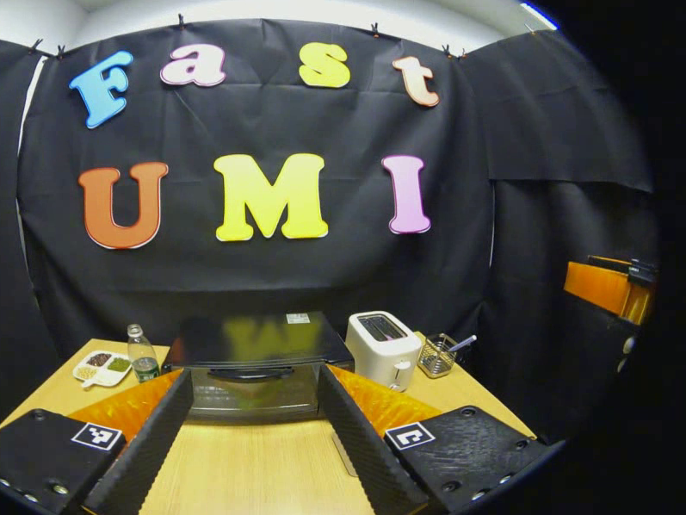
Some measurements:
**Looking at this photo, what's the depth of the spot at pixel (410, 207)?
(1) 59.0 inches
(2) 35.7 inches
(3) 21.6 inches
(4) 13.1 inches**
(2) 35.7 inches

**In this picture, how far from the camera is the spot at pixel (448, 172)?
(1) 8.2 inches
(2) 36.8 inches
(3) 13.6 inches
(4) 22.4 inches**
(2) 36.8 inches

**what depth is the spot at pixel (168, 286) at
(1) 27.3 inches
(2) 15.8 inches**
(1) 27.3 inches

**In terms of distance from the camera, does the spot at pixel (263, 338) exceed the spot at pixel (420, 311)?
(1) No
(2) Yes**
(1) No

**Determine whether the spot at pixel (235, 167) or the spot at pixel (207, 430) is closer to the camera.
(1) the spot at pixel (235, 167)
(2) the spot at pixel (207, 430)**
(2) the spot at pixel (207, 430)

